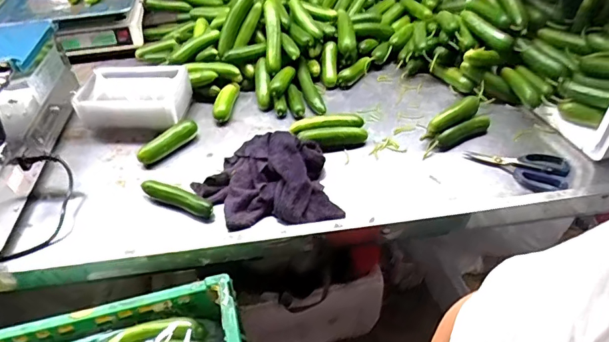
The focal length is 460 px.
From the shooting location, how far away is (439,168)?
782 millimetres

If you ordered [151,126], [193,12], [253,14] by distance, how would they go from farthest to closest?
[193,12]
[253,14]
[151,126]

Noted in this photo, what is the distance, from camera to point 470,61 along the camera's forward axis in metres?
0.893

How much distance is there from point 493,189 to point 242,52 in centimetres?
57.2

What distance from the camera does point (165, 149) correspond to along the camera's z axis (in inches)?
32.91

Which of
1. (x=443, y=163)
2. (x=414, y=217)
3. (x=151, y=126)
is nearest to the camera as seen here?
(x=414, y=217)

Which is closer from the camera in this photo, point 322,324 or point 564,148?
point 564,148

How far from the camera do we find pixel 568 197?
70.3cm

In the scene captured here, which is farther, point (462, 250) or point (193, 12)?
point (193, 12)

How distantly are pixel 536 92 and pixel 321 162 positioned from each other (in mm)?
443

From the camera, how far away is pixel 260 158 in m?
0.748

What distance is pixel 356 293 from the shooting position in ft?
3.385

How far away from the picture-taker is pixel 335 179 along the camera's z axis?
77.8cm

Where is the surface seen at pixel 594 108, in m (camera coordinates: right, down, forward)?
(0.500, -0.108, 0.788)

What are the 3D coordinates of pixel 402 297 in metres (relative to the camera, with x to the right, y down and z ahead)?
(0.246, 0.318, 1.141)

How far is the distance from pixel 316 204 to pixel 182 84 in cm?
40.6

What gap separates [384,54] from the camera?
1042 mm

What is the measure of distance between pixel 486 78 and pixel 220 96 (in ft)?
1.776

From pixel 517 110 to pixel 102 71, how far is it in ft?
2.768

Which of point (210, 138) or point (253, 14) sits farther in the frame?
point (253, 14)

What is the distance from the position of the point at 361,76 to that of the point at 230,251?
50.9 cm

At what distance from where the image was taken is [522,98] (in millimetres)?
878

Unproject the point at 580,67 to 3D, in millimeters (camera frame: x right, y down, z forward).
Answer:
(488, -184, 808)
